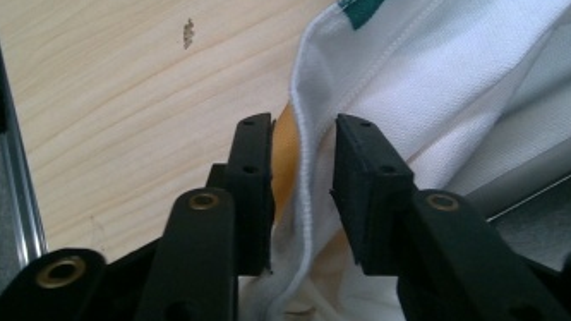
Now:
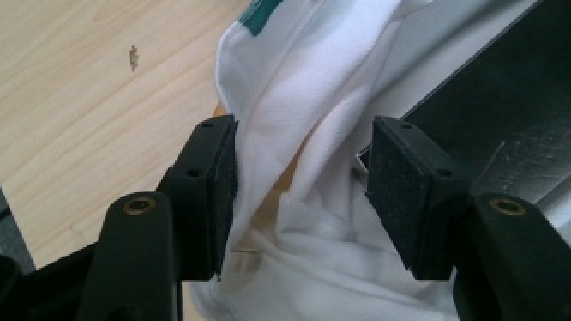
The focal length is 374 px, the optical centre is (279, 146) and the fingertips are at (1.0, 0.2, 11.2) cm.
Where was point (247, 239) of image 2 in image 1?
[301, 292]
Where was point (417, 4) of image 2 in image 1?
out of view
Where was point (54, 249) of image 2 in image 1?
[69, 239]
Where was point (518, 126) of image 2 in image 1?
out of view
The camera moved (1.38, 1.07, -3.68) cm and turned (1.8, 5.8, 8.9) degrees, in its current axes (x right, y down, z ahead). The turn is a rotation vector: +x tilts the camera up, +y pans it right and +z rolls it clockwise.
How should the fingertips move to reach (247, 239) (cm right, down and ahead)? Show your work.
In image 1: (301, 292)
Lens distortion: small
Corrected for the turn = (301, 292) rotated by (-1.8, -5.8, -8.9) degrees = (287, 303)
Shift in y = 303 - 239 = 64 px
Pixels from centre = 303 - 146 = 157 px
Depth = (focal length * move down - pixels from centre * move ahead) / shift = (374 * 1.07 - 157 * (-3.68)) / 64 = (400.18 - (-577.76)) / 64 = 977.94 / 64 = 15.3 cm
Right of the camera = (x - centre x) * depth / focal length = (247 - 279) * 15.3 / 374 = -1.3 cm
Down from the camera = (y - centre y) * depth / focal length = (239 - 146) * 15.3 / 374 = 3.8 cm
Offset = (right, down, depth) - fingertips = (-1.3, 3.8, 15.3) - (1.0, 0.2, 11.2) = (-2.3, 3.6, 4.1) cm
Would closing now pinch that exact spot? no
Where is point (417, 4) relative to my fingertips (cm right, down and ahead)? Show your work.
In image 1: out of view, so can't triangulate
Depth by eye ≈ 15.8 cm
Right of the camera = (x - centre x) * depth / focal length = (417 - 279) * 15.8 / 374 = 5.8 cm
Down from the camera = (y - centre y) * depth / focal length = (4 - 146) * 15.8 / 374 = -6.0 cm
Offset = (right, down, depth) - fingertips = (5.8, -6.0, 15.8) - (1.0, 0.2, 11.2) = (4.8, -6.2, 4.6) cm
Would closing now pinch that exact spot? no
